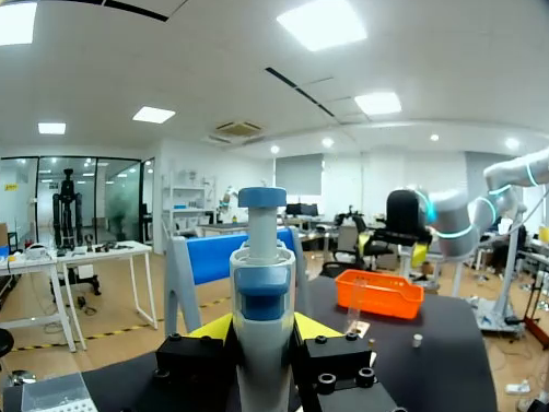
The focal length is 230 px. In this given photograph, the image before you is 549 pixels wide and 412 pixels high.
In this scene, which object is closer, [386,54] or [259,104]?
[386,54]

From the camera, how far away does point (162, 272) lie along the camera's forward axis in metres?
3.366

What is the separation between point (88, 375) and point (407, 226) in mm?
684

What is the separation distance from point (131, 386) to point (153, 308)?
167.5cm

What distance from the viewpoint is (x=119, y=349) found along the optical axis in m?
1.216

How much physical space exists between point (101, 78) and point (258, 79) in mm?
1994

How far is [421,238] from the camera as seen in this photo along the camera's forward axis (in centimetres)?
36.6

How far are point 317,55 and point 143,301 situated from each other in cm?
328.8

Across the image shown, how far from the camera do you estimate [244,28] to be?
5.330ft

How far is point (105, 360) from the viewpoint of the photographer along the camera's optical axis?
1034 millimetres

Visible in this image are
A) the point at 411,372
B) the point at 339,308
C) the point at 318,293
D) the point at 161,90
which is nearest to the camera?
the point at 411,372

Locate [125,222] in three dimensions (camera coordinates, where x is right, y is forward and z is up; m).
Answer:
(-3.828, 5.088, -0.344)

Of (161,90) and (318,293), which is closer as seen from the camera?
(318,293)

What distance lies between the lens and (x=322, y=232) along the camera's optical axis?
2795 mm

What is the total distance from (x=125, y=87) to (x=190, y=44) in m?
1.274

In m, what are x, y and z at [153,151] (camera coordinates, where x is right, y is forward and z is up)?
(-2.896, 5.000, 1.393)

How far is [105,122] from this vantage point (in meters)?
3.242

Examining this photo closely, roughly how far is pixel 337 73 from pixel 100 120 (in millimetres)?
3885

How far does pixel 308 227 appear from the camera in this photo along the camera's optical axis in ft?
18.600

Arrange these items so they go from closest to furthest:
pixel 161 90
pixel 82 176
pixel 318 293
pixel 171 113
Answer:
pixel 318 293 < pixel 161 90 < pixel 171 113 < pixel 82 176

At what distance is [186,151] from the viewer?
5029 millimetres

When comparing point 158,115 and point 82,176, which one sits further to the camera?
point 82,176

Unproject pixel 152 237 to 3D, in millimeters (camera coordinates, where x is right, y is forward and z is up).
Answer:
(-3192, 5462, -783)
